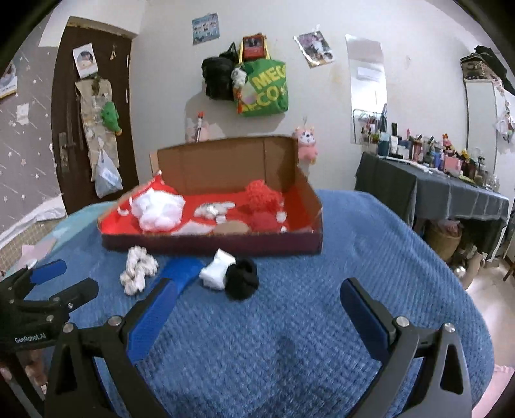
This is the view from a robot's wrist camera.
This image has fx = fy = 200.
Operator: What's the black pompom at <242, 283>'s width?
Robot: 33 millimeters.
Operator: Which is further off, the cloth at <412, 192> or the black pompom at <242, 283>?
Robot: The cloth.
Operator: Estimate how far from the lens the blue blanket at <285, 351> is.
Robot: 139 millimeters.
